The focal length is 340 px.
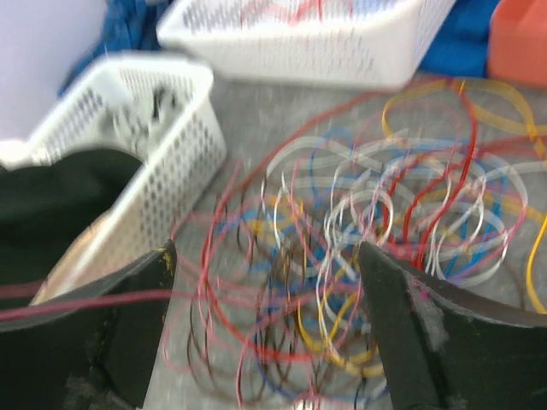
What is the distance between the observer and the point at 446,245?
0.831ft

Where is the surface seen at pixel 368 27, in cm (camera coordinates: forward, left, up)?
(23.2, -6.8, 12.5)

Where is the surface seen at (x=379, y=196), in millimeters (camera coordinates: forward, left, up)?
(294, -94, 8)

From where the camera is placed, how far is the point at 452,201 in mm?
262

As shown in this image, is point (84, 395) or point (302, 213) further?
point (302, 213)

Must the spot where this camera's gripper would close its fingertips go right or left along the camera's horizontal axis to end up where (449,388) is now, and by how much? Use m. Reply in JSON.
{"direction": "right", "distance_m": 0.043}

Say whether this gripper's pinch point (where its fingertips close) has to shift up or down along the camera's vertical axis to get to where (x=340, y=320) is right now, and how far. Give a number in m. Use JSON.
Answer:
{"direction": "down", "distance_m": 0.068}

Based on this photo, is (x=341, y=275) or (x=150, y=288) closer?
(x=150, y=288)

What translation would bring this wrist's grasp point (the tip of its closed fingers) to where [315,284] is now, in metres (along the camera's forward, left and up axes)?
(0.132, -0.039, -0.046)

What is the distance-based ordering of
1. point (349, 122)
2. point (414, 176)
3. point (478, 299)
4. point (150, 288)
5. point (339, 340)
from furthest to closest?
point (349, 122) → point (414, 176) → point (339, 340) → point (150, 288) → point (478, 299)

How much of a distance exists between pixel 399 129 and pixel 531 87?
0.356 feet

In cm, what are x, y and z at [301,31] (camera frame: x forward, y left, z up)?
(26.9, -2.4, 14.1)

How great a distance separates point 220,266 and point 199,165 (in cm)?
11.0

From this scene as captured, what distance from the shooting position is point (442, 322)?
79 millimetres

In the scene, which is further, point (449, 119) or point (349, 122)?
point (349, 122)

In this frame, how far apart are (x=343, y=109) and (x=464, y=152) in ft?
0.440

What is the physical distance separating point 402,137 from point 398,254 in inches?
4.99

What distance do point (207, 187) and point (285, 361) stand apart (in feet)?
0.703

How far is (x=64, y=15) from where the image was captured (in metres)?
0.664

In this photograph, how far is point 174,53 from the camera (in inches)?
24.09

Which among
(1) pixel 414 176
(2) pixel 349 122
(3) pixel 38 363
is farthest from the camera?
(2) pixel 349 122

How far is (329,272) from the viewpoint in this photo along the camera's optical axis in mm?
273

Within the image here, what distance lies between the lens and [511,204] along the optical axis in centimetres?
24.9

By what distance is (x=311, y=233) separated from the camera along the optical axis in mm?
309

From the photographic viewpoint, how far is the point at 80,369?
7.4cm

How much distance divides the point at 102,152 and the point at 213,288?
0.191 meters

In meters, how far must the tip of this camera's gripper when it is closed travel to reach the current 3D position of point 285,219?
0.182
